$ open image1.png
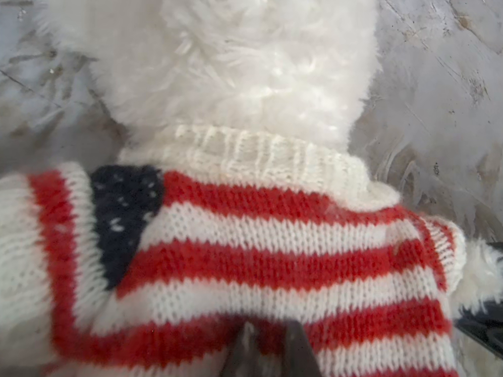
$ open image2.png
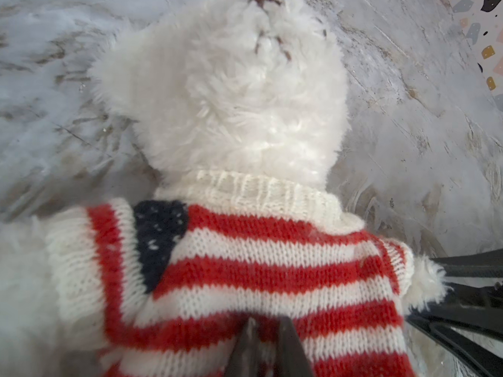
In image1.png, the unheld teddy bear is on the left.
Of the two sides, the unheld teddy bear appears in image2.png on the left.
